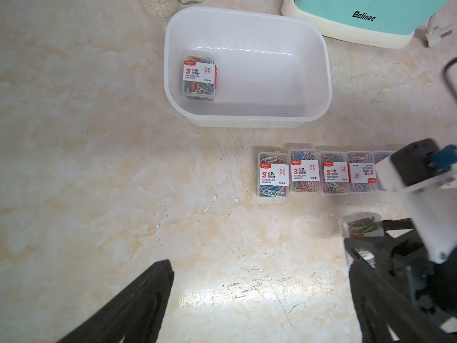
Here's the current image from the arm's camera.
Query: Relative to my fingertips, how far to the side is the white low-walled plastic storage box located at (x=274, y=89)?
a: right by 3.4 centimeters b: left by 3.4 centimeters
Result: a
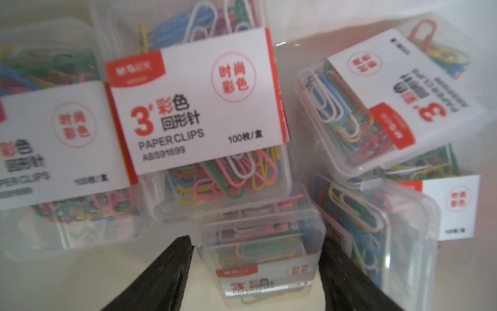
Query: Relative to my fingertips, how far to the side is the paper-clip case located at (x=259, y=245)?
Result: Right by 0.4 centimeters.
